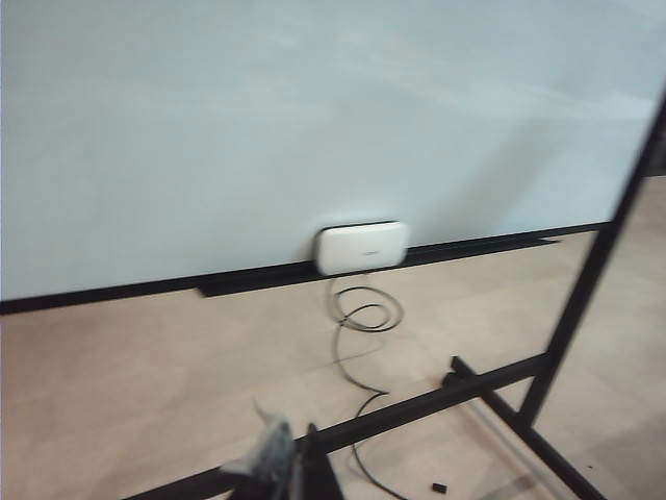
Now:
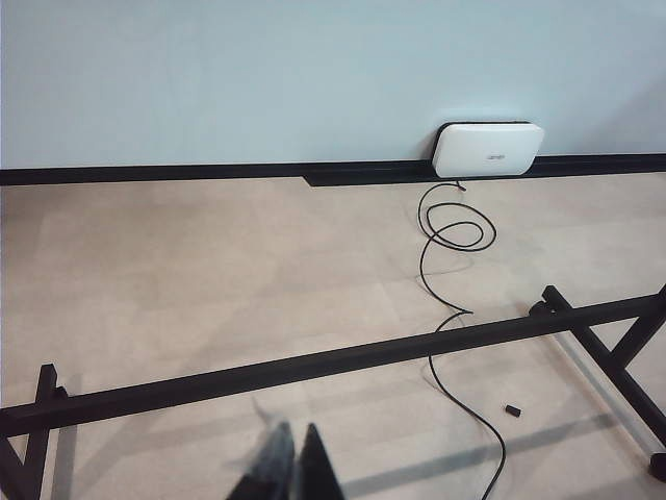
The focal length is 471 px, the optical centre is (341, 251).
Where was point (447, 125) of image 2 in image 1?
[324, 230]
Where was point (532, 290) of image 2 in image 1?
[440, 362]
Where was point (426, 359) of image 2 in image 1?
[349, 449]
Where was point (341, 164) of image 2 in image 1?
[232, 272]
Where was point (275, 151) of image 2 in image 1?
[165, 268]
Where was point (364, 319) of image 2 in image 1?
[283, 416]
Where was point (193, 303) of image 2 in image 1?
[94, 427]
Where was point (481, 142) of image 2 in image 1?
[356, 241]
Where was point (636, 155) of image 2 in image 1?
[491, 238]
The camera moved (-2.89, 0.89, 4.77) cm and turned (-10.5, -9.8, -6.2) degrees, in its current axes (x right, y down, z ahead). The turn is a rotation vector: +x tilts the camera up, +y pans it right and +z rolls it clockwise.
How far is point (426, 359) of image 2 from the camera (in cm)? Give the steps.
Same point in image 1: (349, 449)
Lens distortion: small
With the camera's turn undone = (349, 449) rotated by (10.5, 9.8, 6.2) degrees = (412, 360)
Disparity in x = 412 − 426 = -14 px
Pixels from centre = 412 − 341 = 71 px
Depth = (focal length × move right − pixels from centre × move ahead) / disparity = (471 × (-2.89) − 71 × 4.77) / (-14) = (-1361.19 − 338.67) / (-14) = -1699.86 / (-14) = 121.4 cm
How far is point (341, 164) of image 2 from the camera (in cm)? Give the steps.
Same point in image 1: (232, 272)
Lens distortion: small
With the camera's turn undone = (232, 272) rotated by (10.5, 9.8, 6.2) degrees = (317, 178)
Disparity in x = 317 − 341 = -24 px
Pixels from centre = 317 − 341 = -24 px
Depth = (focal length × move right − pixels from centre × move ahead) / disparity = (471 × (-2.89) − (-24) × 4.77) / (-24) = (-1361.19 − (-114.48)) / (-24) = -1246.71 / (-24) = 51.9 cm
